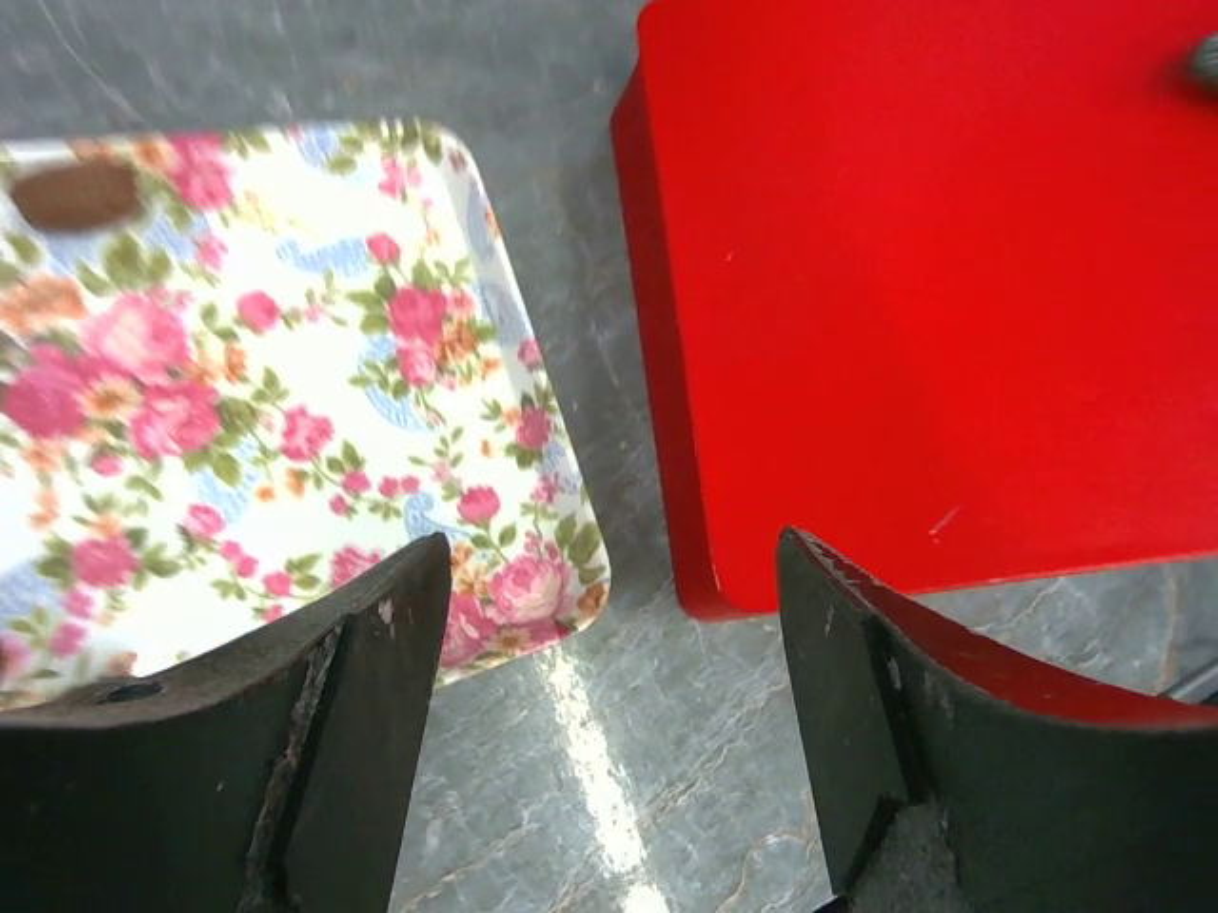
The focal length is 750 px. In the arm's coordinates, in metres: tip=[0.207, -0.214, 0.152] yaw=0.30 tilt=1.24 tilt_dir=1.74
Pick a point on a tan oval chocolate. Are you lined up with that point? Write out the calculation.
Tan oval chocolate: pixel (86, 194)
Where the gripper would land if lowered vertically: (485, 626)
Error right in the image ≈ -0.148 m
Error up in the image ≈ 0.138 m
Image right, in the arm's axes = (cos(yaw), sin(yaw)) = (cos(0.30), sin(0.30)) = (0.955, 0.296)
Image up, in the arm's axes = (-sin(yaw), cos(yaw)) = (-0.296, 0.955)
Move = error right × image right + error up × image up = -0.148 × (0.955, 0.296) + 0.138 × (-0.296, 0.955) = (-0.182, 0.088) m
Target = tip + move = (0.207, -0.214) + (-0.182, 0.088) = (0.025, -0.126) m
Length of the move = √((-0.182)² + 0.088²) = 0.202 m
Lined up (within 0.02 m)? 0.202 ≥ 0.02, so no
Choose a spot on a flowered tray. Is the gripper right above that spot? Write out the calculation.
Flowered tray: pixel (273, 379)
Where the gripper would land if lowered vertically: (485, 626)
Error right in the image ≈ -0.081 m
Error up in the image ≈ 0.083 m
Image right, in the arm's axes = (cos(yaw), sin(yaw)) = (cos(0.30), sin(0.30)) = (0.955, 0.296)
Image up, in the arm's axes = (-sin(yaw), cos(yaw)) = (-0.296, 0.955)
Move = error right × image right + error up × image up = -0.081 × (0.955, 0.296) + 0.083 × (-0.296, 0.955) = (-0.102, 0.055) m
Target = tip + move = (0.207, -0.214) + (-0.102, 0.055) = (0.105, -0.159) m
Length of the move = √((-0.102)² + 0.055²) = 0.116 m
Lined up (within 0.02 m)? 0.116 ≥ 0.02, so no
